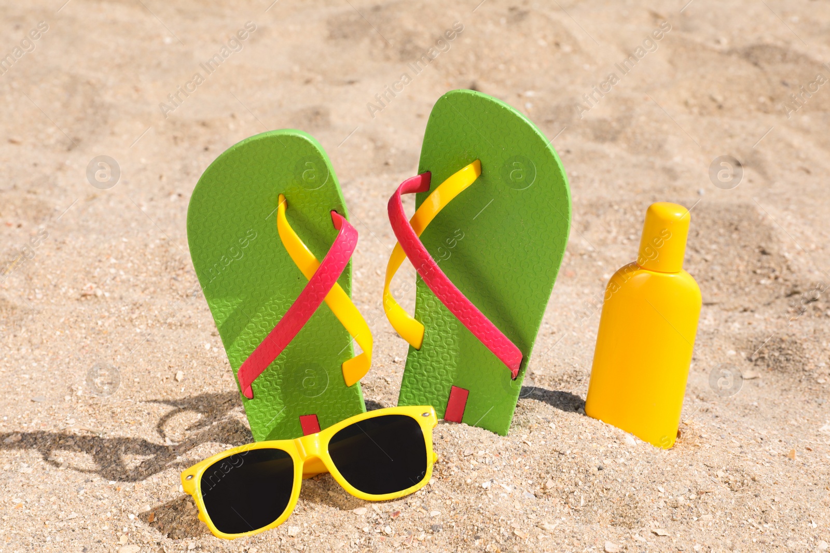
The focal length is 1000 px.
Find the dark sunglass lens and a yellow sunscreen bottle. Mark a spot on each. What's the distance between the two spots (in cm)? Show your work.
Dark sunglass lens: at (381, 453), depth ≈ 58.8 cm
Yellow sunscreen bottle: at (647, 334), depth ≈ 61.3 cm
Difference in the image plane ≈ 17.6 cm
Depth difference = 61.3 − 58.8 = 2.5 cm
Distance = √(difference in the image plane² + depth difference²) = √(17.6² + 2.5²) = 17.8 cm
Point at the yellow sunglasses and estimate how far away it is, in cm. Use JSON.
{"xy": [331, 450], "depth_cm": 58.5}
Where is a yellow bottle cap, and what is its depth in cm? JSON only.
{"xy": [664, 237], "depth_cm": 58.8}
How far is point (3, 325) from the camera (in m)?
0.79
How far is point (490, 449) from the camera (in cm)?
61.2
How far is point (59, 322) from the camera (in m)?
0.79
